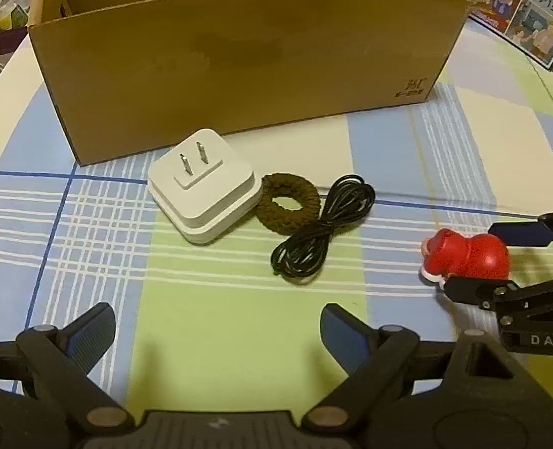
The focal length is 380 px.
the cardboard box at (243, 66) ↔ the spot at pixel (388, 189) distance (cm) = 15
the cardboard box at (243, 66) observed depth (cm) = 24
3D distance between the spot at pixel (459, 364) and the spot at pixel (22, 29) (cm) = 103
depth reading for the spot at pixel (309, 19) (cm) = 22
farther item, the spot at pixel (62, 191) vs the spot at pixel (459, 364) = spot at pixel (62, 191)
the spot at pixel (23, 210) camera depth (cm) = 23
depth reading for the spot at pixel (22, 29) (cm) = 68
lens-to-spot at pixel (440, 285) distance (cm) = 25
